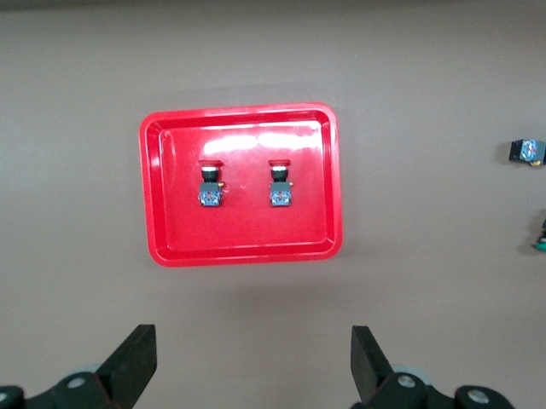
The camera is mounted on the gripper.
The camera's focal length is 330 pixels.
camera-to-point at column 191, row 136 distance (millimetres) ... 578
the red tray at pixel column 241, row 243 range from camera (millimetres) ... 591
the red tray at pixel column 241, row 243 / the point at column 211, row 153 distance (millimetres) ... 167
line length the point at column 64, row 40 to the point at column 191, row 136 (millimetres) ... 276
